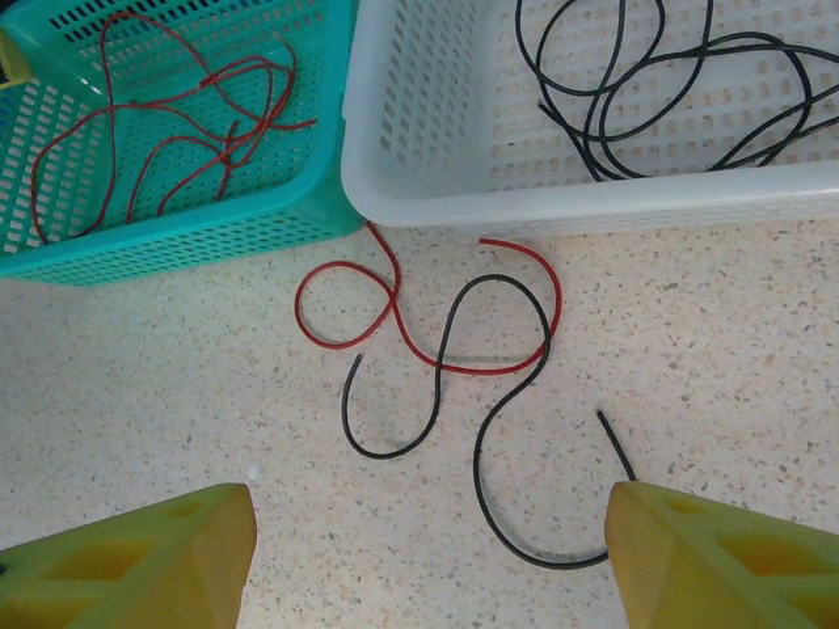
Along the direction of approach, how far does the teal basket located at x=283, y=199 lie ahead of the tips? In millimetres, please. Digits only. 187
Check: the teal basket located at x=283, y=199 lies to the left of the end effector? yes
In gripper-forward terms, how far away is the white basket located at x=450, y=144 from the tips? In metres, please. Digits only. 0.260
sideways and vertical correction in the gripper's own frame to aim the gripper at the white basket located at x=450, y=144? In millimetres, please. 15 to the right / 30 up
